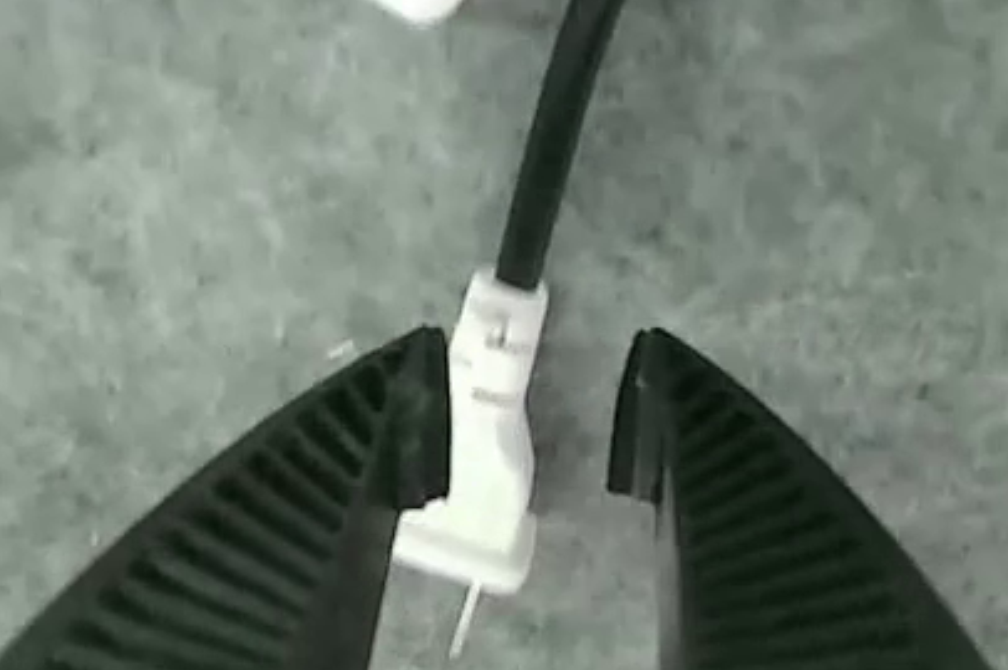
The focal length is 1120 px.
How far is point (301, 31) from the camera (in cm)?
12.8
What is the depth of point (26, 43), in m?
0.128
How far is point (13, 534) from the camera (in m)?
0.154
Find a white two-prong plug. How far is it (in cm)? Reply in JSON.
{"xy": [468, 537], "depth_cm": 13.5}
